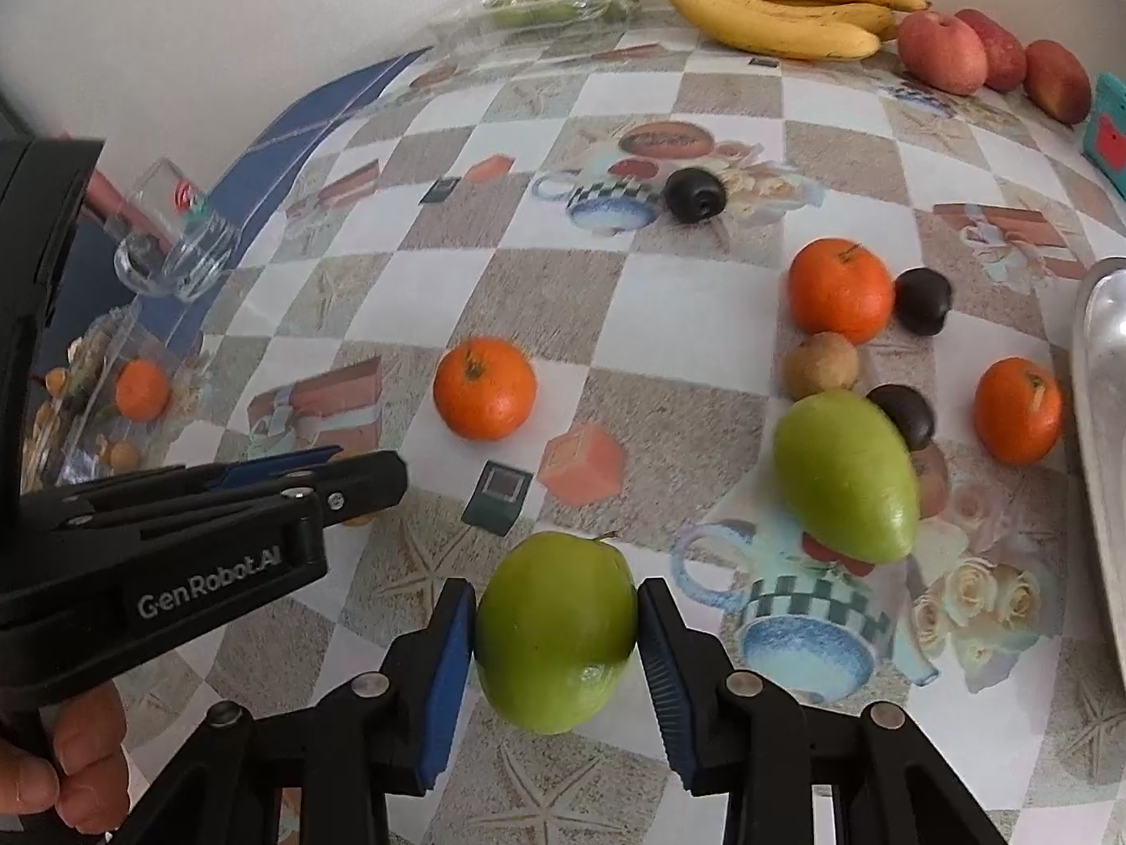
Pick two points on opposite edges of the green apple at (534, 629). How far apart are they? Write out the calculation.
True span ~ 3.4 cm
Edges: (476, 619), (632, 648)
Span in the image = sqrt((632 - 476)**2 + (648 - 619)**2) = 159 px
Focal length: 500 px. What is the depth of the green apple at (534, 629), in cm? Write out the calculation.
Distance from the camera = focal length * true span / span in the image = 500 * 3.4 / 159 = 10.7 cm
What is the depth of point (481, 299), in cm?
21.0
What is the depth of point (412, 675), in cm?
7.9
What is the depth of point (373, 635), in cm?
16.6
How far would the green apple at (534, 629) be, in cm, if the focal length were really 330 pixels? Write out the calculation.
Distance from the camera = focal length * true span / span in the image = 330 * 3.4 / 159 = 7.1 cm
